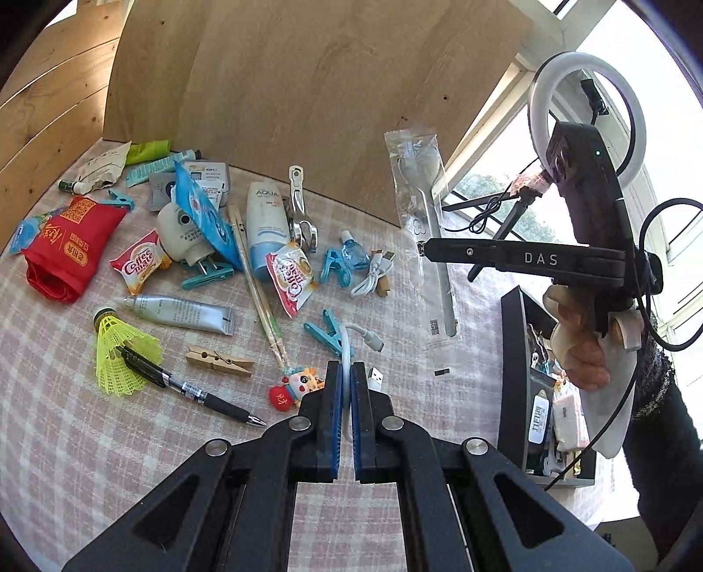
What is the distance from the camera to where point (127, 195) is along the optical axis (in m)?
0.23

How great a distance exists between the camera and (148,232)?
0.751 ft

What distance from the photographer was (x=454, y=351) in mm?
323

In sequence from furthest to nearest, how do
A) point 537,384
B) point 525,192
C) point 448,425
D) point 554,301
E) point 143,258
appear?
point 525,192, point 537,384, point 448,425, point 143,258, point 554,301

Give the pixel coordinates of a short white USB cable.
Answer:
(373,340)

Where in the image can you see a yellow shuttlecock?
(116, 347)

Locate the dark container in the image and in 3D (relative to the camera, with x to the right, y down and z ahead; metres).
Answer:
(513, 364), at (0.242, 0.096, 0.331)

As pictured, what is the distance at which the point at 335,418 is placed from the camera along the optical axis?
7.9 cm

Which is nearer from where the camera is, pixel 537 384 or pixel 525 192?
pixel 537 384

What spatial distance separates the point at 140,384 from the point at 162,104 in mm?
360

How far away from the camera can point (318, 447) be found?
0.225ft

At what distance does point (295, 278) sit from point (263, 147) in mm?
197

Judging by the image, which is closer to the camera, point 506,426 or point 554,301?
point 554,301

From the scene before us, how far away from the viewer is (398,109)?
10.63 inches

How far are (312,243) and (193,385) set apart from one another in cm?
18.2

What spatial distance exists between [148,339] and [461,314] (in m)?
0.37

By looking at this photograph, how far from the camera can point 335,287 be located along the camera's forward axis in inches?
11.62

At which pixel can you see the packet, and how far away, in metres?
(423, 219), 0.200 metres

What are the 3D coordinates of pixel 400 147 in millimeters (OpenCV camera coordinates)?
(44, -125, 196)

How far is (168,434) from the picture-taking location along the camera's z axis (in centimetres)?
15.9

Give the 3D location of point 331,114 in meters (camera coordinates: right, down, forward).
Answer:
(-0.019, -0.226, 0.277)
